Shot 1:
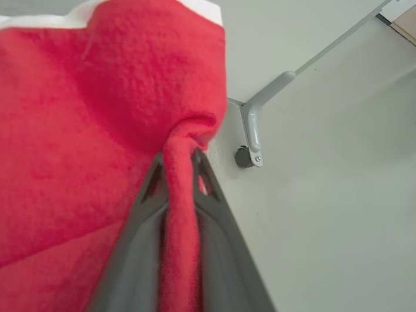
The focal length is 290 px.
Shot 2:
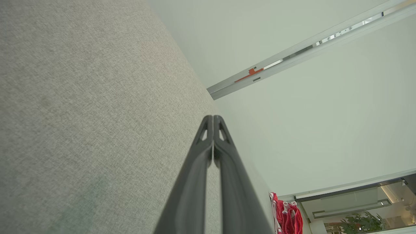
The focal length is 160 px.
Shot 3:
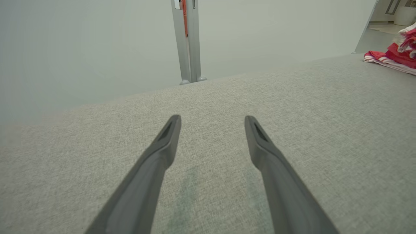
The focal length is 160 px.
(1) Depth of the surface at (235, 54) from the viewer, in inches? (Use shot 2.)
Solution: 26.6
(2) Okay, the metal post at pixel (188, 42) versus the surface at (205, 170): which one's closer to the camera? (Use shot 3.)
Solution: surface at (205, 170)
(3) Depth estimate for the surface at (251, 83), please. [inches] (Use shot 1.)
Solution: 31.8
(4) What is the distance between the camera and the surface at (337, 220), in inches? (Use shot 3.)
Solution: 3.9
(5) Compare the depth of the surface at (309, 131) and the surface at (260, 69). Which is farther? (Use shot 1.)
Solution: surface at (309, 131)
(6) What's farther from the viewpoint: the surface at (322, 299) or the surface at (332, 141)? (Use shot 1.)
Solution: surface at (332, 141)
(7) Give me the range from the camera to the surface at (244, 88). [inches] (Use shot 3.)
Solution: 10.0
